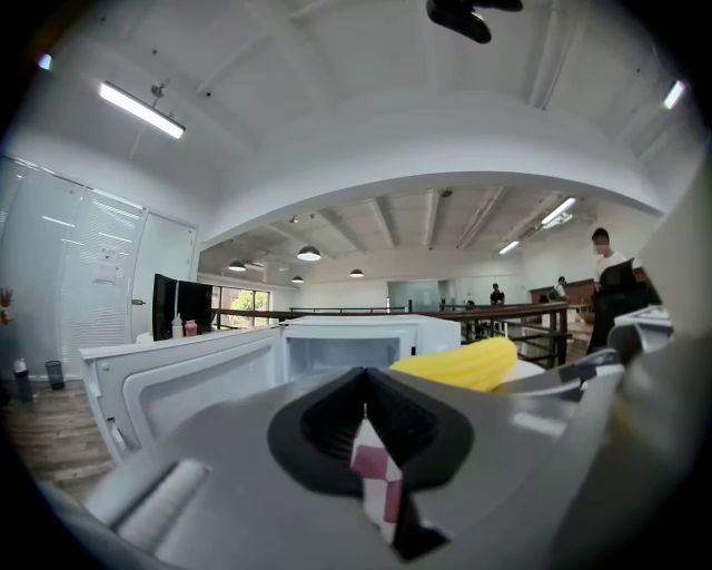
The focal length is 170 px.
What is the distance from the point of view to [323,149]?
1524mm

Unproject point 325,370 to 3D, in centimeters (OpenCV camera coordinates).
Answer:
(-12.4, 31.9, 59.9)

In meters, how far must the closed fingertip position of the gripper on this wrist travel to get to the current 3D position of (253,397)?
0.07

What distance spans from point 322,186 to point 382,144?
0.72m

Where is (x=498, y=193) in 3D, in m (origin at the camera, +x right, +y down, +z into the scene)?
(2.478, -1.651, 2.215)

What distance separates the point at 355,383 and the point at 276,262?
4783mm

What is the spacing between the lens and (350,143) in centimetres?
142.8

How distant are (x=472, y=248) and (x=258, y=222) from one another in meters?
4.72

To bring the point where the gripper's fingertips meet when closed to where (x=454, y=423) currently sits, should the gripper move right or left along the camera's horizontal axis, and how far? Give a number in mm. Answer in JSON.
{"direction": "right", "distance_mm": 26}

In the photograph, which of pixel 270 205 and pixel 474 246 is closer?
pixel 270 205

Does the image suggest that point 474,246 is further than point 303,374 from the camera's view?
Yes

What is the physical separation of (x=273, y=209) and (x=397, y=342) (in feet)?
6.23

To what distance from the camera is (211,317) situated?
1.27 m

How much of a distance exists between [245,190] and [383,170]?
1.87 m

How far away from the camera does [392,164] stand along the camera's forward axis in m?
1.28

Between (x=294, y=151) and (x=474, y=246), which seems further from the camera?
(x=474, y=246)

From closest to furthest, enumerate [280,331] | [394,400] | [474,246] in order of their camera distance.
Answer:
[394,400]
[280,331]
[474,246]

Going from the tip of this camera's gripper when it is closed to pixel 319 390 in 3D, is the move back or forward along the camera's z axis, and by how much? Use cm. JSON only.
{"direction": "back", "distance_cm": 3.8}

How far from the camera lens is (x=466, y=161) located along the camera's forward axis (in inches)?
42.35

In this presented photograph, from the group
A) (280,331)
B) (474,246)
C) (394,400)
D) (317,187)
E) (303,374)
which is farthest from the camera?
(474,246)

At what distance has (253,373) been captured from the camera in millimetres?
271

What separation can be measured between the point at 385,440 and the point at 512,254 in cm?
547.7

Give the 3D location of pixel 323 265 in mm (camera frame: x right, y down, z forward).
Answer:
(-922, -567, 4387)

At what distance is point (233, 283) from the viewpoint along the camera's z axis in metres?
3.69

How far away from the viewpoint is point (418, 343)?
0.36 meters

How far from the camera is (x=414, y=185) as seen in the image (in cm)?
131.3

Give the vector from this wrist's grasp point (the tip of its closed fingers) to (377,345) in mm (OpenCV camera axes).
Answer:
(67, 170, 506)
